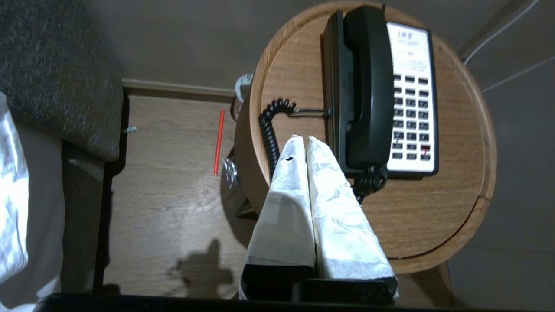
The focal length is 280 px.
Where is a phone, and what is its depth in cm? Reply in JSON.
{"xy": [376, 50], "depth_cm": 34.6}
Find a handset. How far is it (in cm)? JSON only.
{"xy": [367, 36], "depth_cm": 35.2}
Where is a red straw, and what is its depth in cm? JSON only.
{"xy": [222, 113], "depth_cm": 99.1}
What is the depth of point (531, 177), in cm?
74.9
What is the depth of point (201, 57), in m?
0.75
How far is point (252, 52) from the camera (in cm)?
73.8
